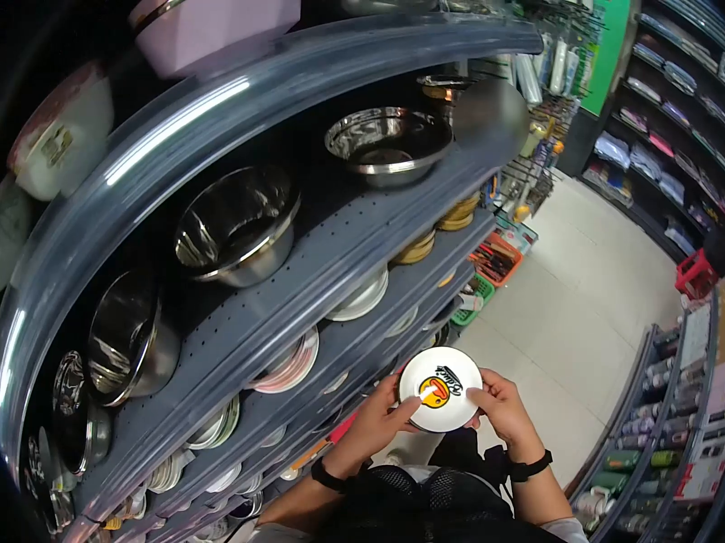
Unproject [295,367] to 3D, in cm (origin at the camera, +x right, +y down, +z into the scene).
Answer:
(-11.8, 16.4, 45.1)

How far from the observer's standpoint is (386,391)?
36.9cm

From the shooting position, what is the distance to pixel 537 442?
289mm

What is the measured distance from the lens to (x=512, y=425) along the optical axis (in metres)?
0.299

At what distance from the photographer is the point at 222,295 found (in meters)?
0.340

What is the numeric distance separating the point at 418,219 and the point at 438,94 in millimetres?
239

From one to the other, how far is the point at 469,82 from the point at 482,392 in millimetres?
570

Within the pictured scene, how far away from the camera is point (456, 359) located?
0.397m

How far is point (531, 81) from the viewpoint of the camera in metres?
0.471

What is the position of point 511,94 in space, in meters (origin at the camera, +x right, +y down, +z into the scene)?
(0.306, -0.391, 0.446)

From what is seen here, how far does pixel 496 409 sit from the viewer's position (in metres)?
0.314

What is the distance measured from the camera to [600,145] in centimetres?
178.0

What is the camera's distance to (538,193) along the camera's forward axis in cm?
125.0

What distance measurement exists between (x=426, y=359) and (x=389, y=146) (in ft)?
1.133

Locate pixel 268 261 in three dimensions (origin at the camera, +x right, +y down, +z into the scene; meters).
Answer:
(-0.117, -0.013, 0.335)
